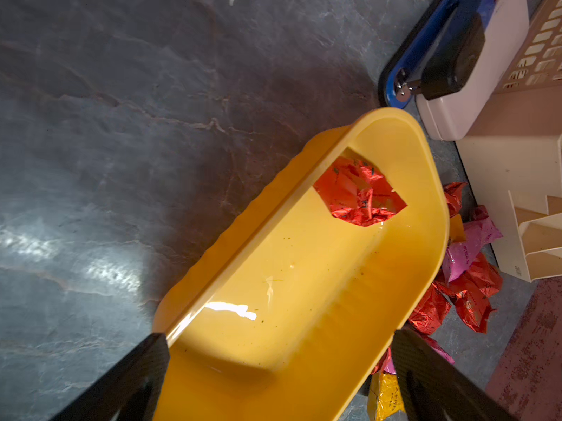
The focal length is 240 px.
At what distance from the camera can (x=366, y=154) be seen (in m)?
0.214

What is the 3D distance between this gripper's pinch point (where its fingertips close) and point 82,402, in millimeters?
62

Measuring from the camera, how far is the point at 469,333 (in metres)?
0.459

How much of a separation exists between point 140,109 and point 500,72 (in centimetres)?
35.7

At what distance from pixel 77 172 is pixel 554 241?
0.584m

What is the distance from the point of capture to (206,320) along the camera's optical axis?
18.8 centimetres

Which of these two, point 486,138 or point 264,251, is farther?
point 486,138

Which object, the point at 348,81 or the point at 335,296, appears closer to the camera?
the point at 348,81

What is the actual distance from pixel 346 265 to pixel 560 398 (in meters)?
0.713

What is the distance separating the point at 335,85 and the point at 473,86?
159 millimetres

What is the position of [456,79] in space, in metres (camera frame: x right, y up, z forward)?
(0.133, 0.093, 0.178)

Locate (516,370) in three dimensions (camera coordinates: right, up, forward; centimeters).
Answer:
(59.2, -37.7, 59.4)

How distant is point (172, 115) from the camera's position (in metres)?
0.149

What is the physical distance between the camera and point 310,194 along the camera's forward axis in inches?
8.19

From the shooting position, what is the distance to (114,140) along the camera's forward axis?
139 mm

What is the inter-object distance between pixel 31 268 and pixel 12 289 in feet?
0.046

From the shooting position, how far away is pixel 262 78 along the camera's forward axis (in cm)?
17.1

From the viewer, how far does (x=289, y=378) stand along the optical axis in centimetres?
22.3

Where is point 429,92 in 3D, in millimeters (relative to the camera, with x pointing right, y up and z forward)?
(122, 91, 193)

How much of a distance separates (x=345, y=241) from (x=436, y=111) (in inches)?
6.07

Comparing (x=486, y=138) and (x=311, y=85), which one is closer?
(x=311, y=85)

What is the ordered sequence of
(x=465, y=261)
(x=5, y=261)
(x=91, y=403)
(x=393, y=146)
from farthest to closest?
(x=465, y=261), (x=393, y=146), (x=5, y=261), (x=91, y=403)

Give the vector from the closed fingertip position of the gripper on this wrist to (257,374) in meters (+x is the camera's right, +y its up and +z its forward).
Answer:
(-0.021, -0.094, 0.126)

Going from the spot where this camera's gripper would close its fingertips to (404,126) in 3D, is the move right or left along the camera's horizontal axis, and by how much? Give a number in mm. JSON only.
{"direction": "right", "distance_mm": 83}

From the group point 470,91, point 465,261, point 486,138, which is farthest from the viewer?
point 465,261

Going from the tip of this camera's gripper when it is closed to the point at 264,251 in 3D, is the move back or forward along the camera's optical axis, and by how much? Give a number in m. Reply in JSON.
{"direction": "forward", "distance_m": 0.103}

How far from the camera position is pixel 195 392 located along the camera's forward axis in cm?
17.4
